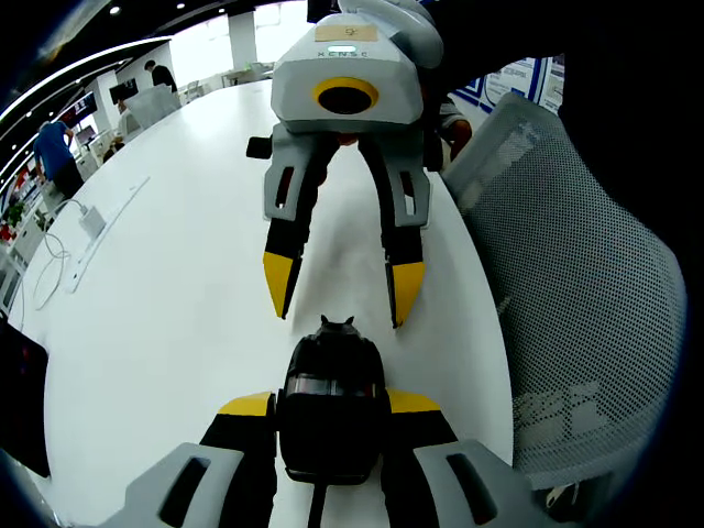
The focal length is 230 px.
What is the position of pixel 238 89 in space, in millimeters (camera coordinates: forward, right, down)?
(964, -613, -1138)

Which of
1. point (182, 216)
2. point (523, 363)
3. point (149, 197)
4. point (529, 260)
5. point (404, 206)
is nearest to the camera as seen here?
point (404, 206)

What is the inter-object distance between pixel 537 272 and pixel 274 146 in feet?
0.878

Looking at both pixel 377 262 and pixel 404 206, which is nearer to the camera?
pixel 404 206

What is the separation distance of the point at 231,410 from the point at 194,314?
14.6cm

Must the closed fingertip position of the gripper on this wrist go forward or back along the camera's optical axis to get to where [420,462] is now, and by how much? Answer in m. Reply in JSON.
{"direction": "back", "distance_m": 0.068}

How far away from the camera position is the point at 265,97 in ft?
2.303

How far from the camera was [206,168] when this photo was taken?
1.125ft

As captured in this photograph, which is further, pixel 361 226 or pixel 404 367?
pixel 361 226

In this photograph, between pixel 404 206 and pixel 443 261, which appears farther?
pixel 443 261

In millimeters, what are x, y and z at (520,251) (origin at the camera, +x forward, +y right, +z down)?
(210, 209, -31)

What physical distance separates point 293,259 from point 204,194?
0.832 ft

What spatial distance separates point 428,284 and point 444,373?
8.7cm

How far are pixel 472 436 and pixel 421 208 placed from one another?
7.07 inches

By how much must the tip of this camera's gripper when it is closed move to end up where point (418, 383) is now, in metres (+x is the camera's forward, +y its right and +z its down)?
(0.047, 0.058, 0.023)

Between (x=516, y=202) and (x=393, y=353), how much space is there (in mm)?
241

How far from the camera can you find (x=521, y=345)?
178mm

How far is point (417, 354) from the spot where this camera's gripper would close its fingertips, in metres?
0.085

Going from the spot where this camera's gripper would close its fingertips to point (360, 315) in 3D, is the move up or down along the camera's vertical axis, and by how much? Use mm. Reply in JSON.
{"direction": "up", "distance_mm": 28}

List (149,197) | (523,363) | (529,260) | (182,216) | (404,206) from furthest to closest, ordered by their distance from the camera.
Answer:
(149,197)
(182,216)
(529,260)
(523,363)
(404,206)

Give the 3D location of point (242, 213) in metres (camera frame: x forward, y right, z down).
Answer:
(0.265, -0.121, -0.080)

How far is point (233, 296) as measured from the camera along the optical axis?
201 millimetres

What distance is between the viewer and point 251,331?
183 millimetres

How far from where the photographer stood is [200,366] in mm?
161

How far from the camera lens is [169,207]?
28.1cm

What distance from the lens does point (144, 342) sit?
16.5cm

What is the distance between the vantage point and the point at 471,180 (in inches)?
11.95
